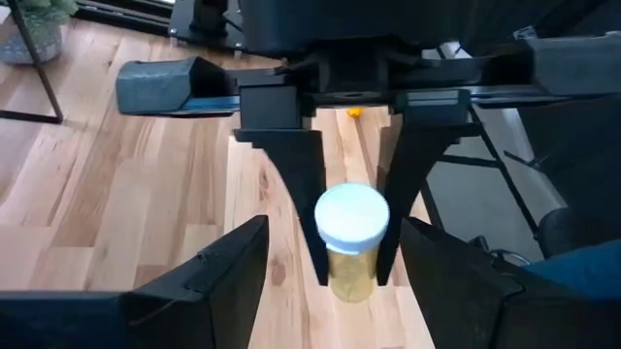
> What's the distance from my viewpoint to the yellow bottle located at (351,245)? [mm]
107 mm
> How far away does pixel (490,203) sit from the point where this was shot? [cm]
183.5 cm
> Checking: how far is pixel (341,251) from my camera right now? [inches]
4.4 in
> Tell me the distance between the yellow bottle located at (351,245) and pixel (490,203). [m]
2.017 m
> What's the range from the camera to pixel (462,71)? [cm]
12.5 cm
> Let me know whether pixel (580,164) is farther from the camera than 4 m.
No
